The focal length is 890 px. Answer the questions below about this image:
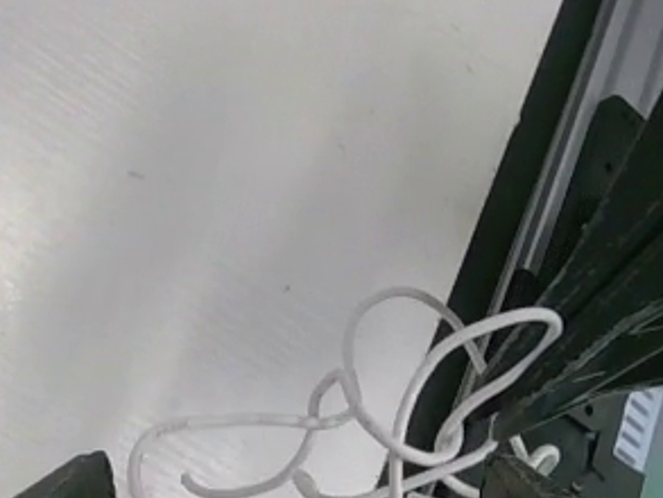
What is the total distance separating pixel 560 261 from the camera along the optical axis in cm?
50.1

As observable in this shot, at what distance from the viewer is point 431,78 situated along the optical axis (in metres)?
0.488

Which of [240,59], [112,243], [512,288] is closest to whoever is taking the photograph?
[112,243]

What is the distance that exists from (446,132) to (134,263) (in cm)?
19.5

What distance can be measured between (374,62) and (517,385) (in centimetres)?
29.2

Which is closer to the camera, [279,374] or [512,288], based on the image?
[279,374]

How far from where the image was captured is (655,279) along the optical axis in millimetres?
192

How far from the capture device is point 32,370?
338 mm

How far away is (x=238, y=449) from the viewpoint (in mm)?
378

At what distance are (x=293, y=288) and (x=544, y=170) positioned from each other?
0.189m

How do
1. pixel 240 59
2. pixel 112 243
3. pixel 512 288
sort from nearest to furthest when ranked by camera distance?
pixel 112 243
pixel 240 59
pixel 512 288

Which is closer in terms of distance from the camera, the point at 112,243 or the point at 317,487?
the point at 112,243

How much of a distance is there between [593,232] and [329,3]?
0.290 m

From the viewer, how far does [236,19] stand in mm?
427

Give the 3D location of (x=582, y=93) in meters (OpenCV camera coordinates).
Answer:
(0.150, -0.091, 0.554)

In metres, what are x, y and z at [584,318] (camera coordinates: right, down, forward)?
(0.056, 0.016, 0.198)

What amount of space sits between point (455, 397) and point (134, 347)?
0.173 metres

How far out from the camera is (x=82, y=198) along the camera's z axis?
365 millimetres

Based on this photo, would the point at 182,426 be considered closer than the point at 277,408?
Yes

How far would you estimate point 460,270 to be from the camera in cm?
47.4

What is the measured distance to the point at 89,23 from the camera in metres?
0.385

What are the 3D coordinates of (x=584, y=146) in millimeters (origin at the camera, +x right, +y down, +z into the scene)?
(148, -59, 539)

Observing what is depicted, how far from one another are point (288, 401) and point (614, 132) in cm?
27.9
